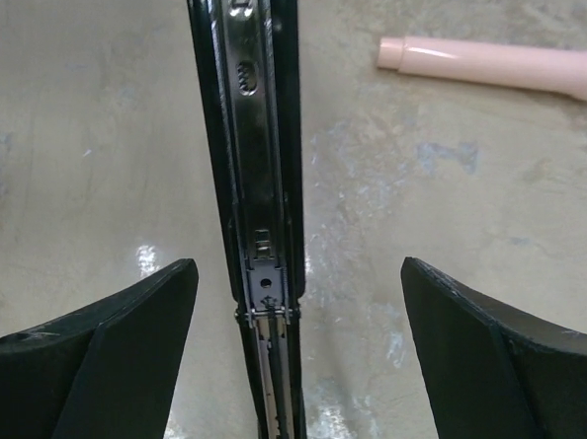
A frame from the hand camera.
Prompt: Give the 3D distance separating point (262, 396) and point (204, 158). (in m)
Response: 0.208

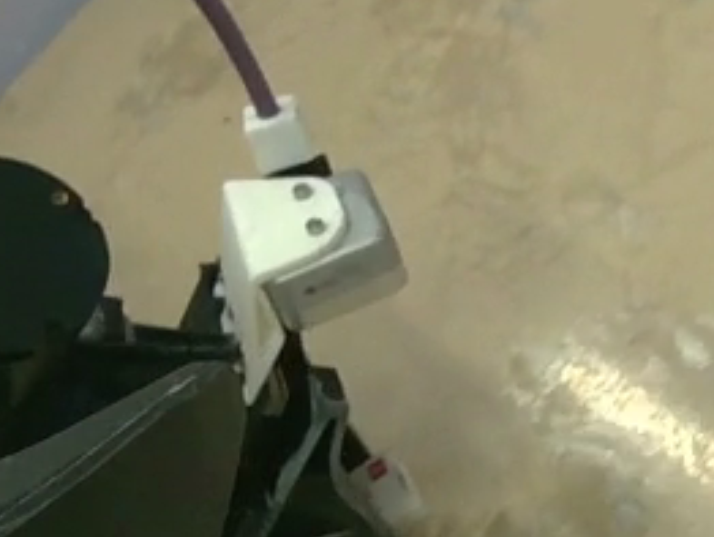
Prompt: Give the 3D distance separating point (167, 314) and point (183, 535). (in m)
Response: 0.474

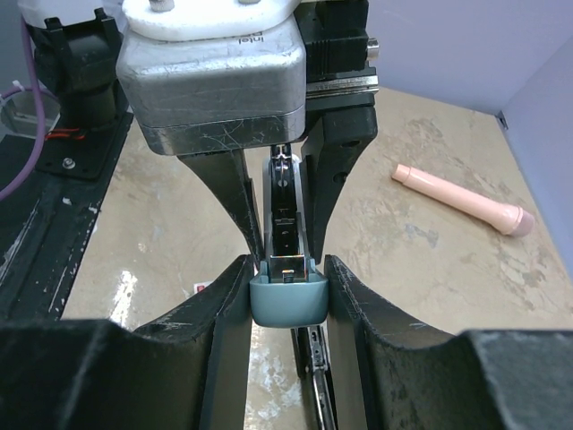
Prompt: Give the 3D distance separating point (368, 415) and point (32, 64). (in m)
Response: 0.464

